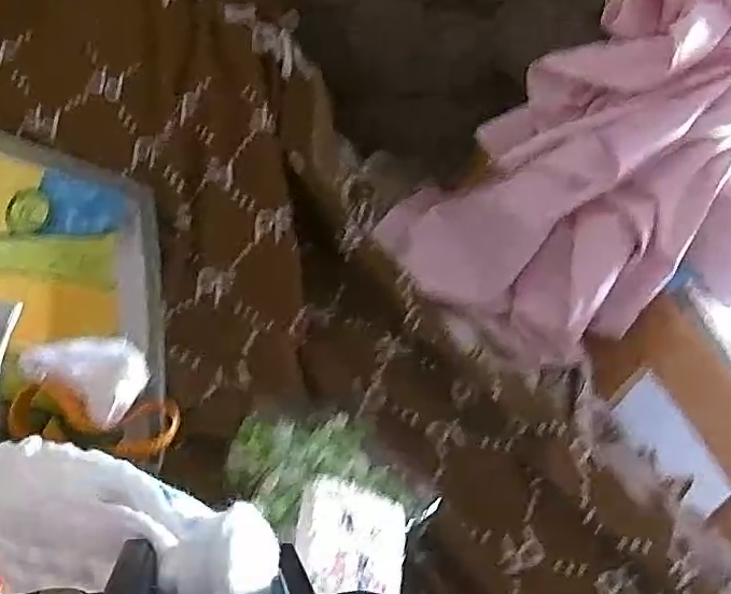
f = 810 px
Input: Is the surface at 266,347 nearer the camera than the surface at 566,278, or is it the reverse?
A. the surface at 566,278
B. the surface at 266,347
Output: B. the surface at 266,347
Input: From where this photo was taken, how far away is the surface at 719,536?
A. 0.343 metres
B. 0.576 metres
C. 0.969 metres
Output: B. 0.576 metres
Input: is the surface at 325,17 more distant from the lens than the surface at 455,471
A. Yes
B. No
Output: A. Yes
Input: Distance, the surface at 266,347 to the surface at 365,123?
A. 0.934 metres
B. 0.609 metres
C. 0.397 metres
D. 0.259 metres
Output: C. 0.397 metres
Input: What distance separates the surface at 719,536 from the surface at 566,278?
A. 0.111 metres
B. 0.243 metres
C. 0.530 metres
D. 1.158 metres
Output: B. 0.243 metres
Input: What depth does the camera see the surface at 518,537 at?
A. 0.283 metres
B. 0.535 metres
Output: B. 0.535 metres
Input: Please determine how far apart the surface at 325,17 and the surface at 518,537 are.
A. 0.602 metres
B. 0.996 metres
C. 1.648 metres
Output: A. 0.602 metres
